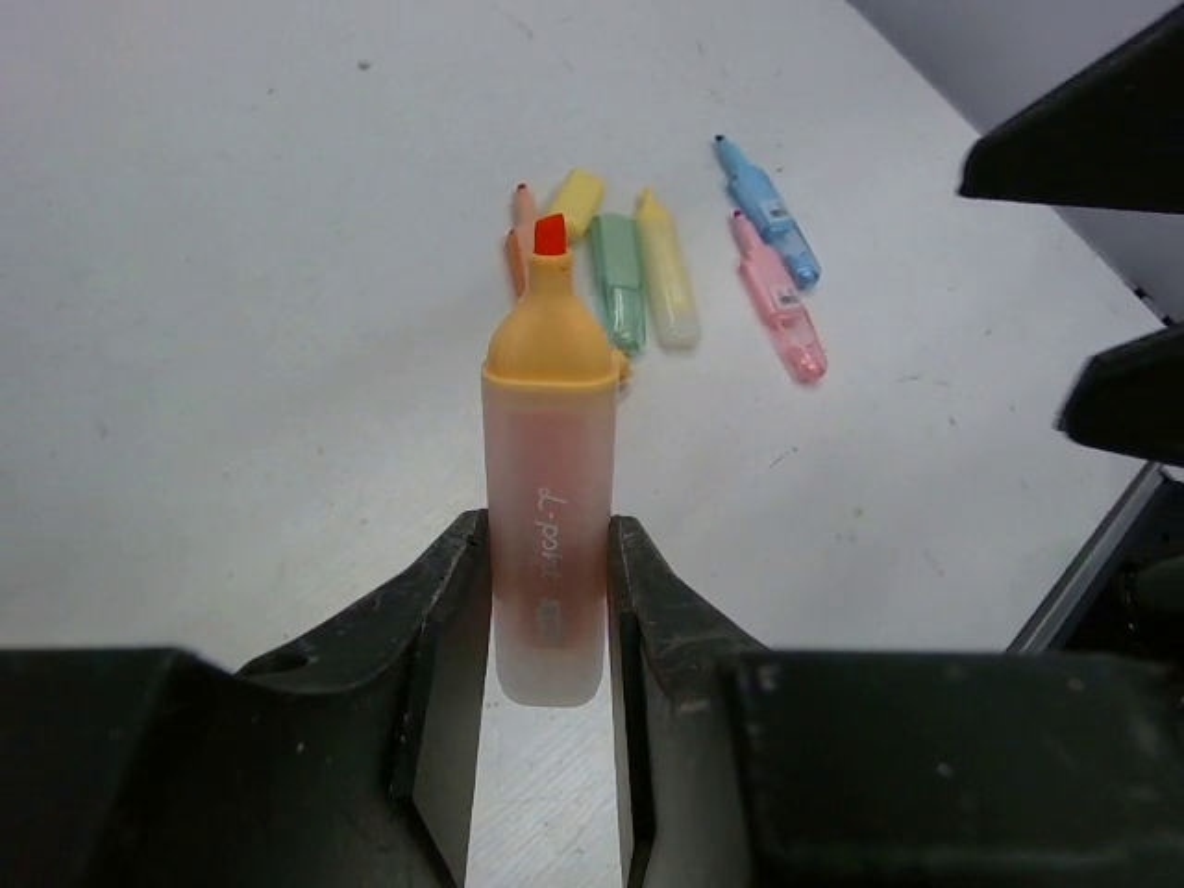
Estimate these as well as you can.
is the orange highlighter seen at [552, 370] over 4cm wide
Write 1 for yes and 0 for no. 0
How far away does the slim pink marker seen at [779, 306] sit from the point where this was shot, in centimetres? 41.9
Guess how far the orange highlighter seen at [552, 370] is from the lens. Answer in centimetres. 11.9
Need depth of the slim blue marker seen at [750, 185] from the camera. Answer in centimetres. 44.9
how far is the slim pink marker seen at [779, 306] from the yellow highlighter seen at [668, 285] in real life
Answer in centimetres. 6.9
